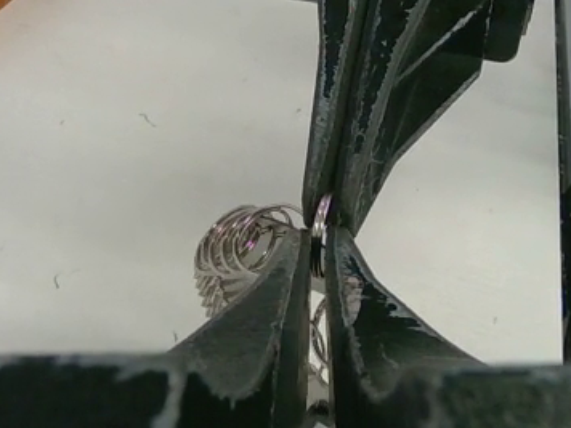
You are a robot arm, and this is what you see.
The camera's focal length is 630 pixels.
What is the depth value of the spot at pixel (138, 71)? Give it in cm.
around 48.0 cm
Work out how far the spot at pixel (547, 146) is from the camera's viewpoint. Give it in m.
around 0.482 m
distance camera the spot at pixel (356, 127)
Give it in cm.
around 14.1 cm
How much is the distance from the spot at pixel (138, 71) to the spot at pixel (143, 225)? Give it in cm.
around 14.0 cm
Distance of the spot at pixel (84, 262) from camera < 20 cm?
no
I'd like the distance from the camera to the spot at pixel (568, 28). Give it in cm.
around 57.0 cm
